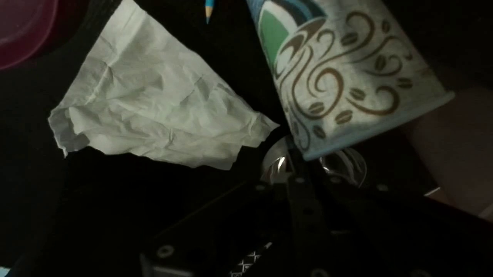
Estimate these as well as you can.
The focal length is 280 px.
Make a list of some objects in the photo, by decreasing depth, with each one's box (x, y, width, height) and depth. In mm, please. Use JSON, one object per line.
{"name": "crumpled white paper", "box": [49, 0, 229, 170], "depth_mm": 270}
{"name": "pink plastic bowl", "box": [0, 0, 88, 70], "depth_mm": 228}

